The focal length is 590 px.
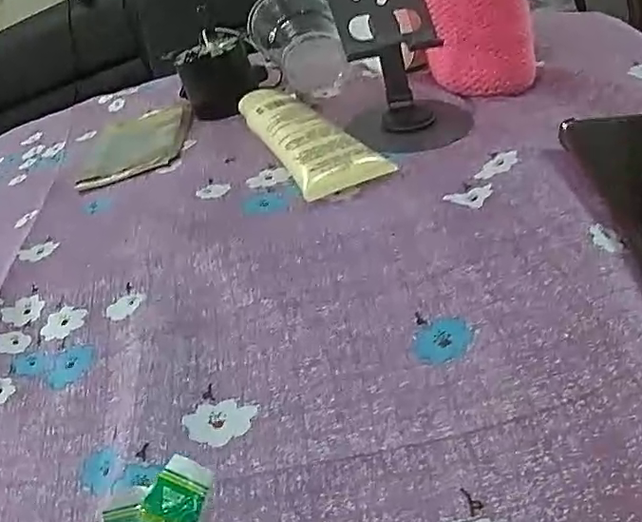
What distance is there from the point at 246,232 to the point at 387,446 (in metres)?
0.153

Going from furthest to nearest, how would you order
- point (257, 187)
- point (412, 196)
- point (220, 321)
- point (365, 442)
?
point (257, 187) > point (412, 196) > point (220, 321) > point (365, 442)

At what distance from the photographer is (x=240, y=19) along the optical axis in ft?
4.259

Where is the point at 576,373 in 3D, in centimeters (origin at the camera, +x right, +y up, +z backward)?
(8.9, -3.1, -18.4)

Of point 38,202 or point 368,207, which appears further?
point 38,202

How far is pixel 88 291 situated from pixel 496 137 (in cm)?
24.3

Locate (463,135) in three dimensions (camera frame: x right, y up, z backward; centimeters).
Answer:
(8.7, 7.7, -33.8)

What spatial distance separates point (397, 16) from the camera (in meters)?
0.331

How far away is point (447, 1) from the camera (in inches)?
13.16

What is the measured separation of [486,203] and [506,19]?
156 mm

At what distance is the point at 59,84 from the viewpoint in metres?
1.352

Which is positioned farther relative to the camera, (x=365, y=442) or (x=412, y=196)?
(x=412, y=196)

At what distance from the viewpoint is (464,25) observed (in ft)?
1.123

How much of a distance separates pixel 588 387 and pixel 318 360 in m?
0.099

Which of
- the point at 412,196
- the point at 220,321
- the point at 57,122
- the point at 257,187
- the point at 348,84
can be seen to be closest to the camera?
the point at 220,321

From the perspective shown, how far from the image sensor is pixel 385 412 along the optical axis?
0.621 ft

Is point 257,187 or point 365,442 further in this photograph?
point 257,187

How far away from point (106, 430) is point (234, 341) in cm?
6.2

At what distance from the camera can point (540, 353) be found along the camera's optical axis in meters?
0.195

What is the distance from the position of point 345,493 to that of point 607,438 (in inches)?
3.39

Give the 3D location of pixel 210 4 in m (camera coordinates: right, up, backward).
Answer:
(-0.214, 0.621, -1.289)

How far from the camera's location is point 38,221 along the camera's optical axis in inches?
15.08

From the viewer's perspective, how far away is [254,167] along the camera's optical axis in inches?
14.30
